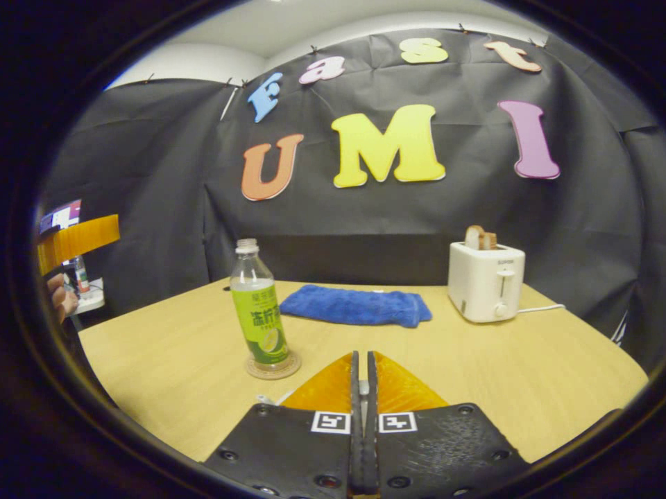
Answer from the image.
How far from the camera would you say the round coaster @ (x=273, y=367) is?
[1] 28.7 cm
[2] 57.1 cm
[1]
How far from the camera would you say the blue towel @ (x=356, y=305) is?
[1] 124.7 cm
[2] 80.8 cm
[3] 52.4 cm
[4] 34.0 cm
[3]
How far from the camera would you say the white toaster @ (x=484, y=281) is?
[1] 164.5 cm
[2] 351.1 cm
[3] 36.1 cm
[4] 77.1 cm
[3]
How far from the camera would you say pixel (x=524, y=388) is?
[1] 15.4 cm
[2] 8.2 cm
[1]
How far from the camera would you say the wooden table @ (x=509, y=367) is?
[1] 78.5 cm
[2] 151.6 cm
[3] 40.6 cm
[4] 21.0 cm
[4]
How far from the camera would you say pixel (x=279, y=253) is?
[1] 90.2 cm
[2] 59.3 cm
[1]
How far back is pixel (x=200, y=262) relative to pixel (x=393, y=225), as seen by the camera?
[1] 38.5 cm
[2] 22.8 cm
[1]
